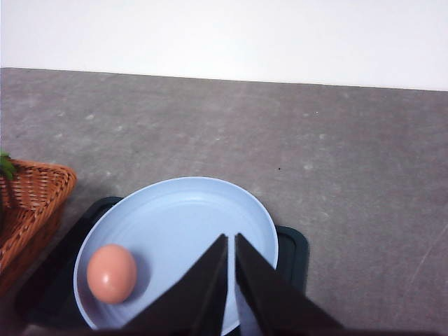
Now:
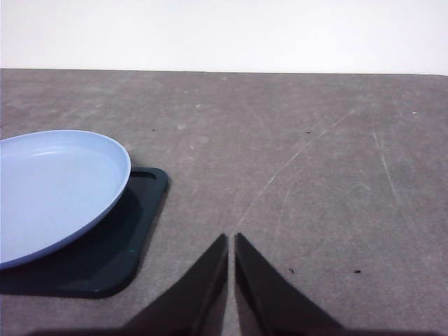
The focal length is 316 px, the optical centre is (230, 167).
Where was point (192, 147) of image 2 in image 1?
[324, 198]
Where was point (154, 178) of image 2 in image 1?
[294, 244]
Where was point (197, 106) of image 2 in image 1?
[321, 137]
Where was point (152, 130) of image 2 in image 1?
[279, 169]
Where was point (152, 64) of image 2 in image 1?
[267, 75]
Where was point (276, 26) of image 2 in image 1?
[416, 39]
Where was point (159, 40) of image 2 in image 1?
[277, 51]
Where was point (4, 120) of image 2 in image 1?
[139, 144]
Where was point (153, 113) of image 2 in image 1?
[276, 143]
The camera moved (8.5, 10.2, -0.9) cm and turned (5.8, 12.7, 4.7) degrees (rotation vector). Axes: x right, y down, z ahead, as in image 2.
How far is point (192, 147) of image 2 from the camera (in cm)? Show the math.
Match in image 1: (324, 198)
Lens distortion: small
Without the rotation = (324, 198) rotated by (-5.8, -12.7, -4.7) degrees = (256, 224)
Parallax in y = 224 - 147 = 77 px
Pixels from centre = 224 - 167 = 57 px
Depth = (focal length * move down - pixels from centre * move ahead) / parallax = (316 * 10.2 - 57 * (-0.9)) / 77 = (3223.2 - (-51.3)) / 77 = 3274.5 / 77 = 42.5 cm
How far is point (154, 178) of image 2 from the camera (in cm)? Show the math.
Match in image 1: (294, 244)
Lens distortion: small
Without the rotation = (294, 244) rotated by (-5.8, -12.7, -4.7) degrees = (231, 274)
Parallax in y = 274 - 178 = 96 px
Pixels from centre = 274 - 167 = 107 px
Depth = (focal length * move down - pixels from centre * move ahead) / parallax = (316 * 10.2 - 107 * (-0.9)) / 96 = (3223.2 - (-96.3)) / 96 = 3319.5 / 96 = 34.6 cm
